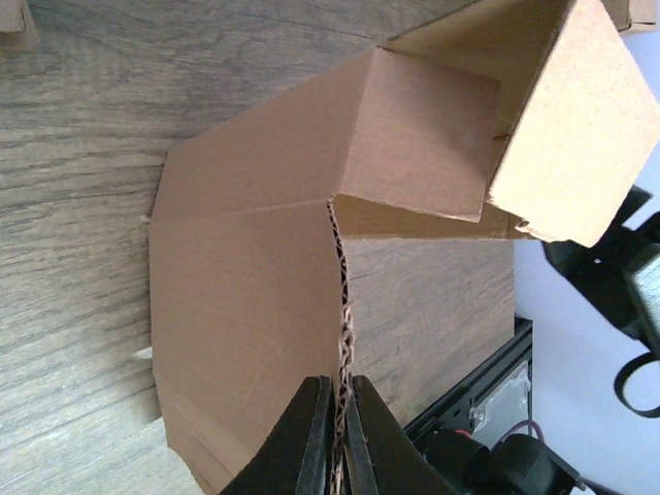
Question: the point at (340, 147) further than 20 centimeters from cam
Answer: No

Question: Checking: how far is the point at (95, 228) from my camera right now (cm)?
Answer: 23.1 centimeters

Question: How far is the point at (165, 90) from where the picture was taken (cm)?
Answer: 25.0 centimeters

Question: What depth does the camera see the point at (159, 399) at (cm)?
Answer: 26.0 centimeters

